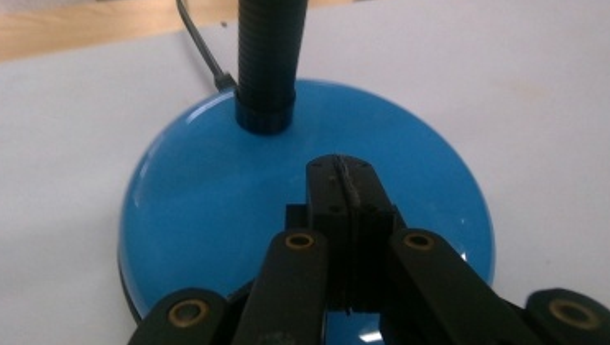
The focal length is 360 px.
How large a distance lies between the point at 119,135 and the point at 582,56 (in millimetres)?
322

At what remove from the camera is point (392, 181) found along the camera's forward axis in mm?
136

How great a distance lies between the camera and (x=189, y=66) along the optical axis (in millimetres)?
212

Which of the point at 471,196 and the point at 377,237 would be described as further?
the point at 471,196

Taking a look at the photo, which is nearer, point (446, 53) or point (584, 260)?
point (584, 260)

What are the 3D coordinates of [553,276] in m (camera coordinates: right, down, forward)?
(0.101, 0.043, 0.145)

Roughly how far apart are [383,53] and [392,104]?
9.5 centimetres

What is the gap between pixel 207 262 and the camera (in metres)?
0.11

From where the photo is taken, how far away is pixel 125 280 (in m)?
0.11

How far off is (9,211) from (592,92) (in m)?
0.33

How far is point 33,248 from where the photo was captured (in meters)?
0.13

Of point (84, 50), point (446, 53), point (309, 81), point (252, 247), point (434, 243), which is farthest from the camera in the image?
point (446, 53)

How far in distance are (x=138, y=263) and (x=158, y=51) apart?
0.513 ft

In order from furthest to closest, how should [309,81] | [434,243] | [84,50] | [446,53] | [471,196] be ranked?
1. [446,53]
2. [84,50]
3. [309,81]
4. [471,196]
5. [434,243]

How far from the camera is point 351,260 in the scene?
0.08 meters

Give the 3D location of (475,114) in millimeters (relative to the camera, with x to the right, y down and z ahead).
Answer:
(100, -34, 211)

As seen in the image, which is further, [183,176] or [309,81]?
[309,81]

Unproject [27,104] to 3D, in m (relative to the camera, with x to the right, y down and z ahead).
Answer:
(-0.141, -0.035, 0.178)

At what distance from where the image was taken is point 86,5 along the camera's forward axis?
28.1 cm

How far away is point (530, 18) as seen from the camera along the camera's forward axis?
0.30 metres

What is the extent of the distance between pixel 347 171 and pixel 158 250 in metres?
0.06

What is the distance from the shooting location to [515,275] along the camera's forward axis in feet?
0.47

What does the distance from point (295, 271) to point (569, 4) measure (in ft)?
1.33
